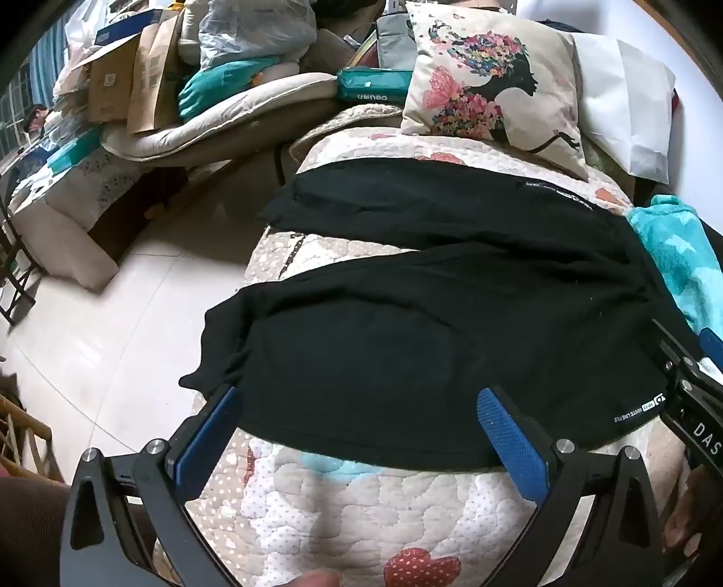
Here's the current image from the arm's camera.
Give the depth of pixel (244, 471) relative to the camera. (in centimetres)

14.6 centimetres

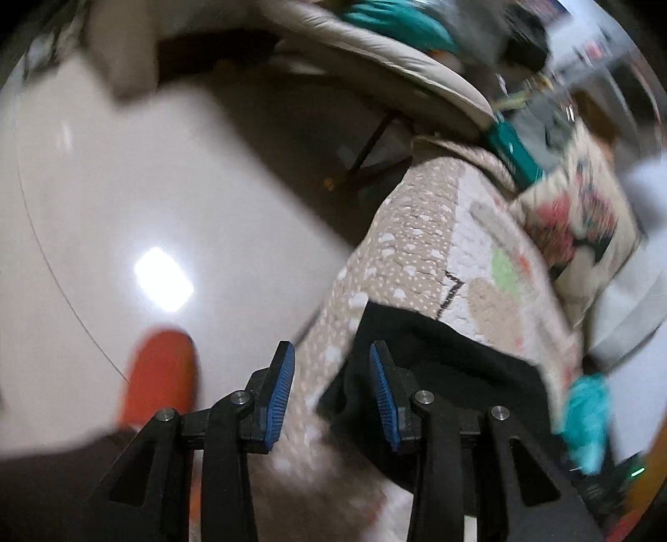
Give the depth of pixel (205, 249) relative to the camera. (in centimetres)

47.0 centimetres

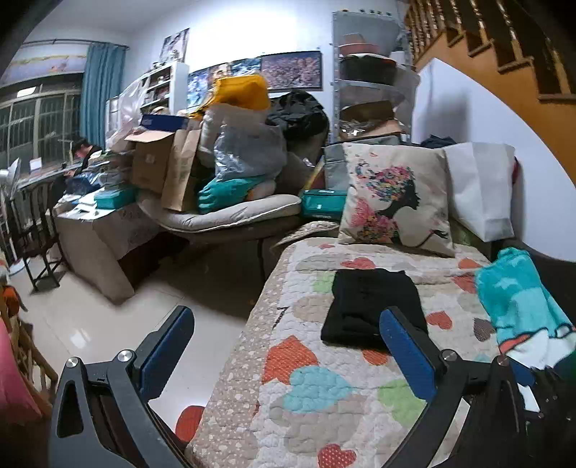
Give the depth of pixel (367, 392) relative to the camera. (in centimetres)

24.9 centimetres

